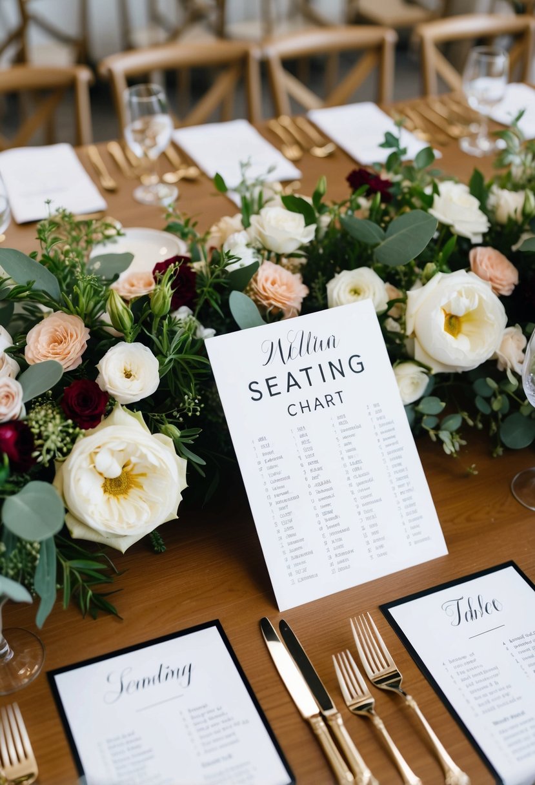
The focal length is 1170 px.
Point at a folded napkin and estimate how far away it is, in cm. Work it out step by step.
Pixel: (233, 152)
Edge pixels: (174, 134), (299, 172)
Size in pixels = sqrt((299 - 174)^2 + (172 - 134)^2) = 131 px
Actual size: about 19.4 cm
Depth = focal length * actual size / size in pixels = 1170 * 19.4 / 131 = 173.3 cm
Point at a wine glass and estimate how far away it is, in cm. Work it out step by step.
Pixel: (149, 139)
Edge pixels: (142, 84), (155, 203)
Size in pixels = sqrt((155 - 142)^2 + (203 - 84)^2) = 120 px
Actual size: about 16.7 cm
Depth = focal length * actual size / size in pixels = 1170 * 16.7 / 120 = 162.8 cm
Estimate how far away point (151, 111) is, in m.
1.62
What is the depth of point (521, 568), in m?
1.14
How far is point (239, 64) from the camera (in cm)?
201.0
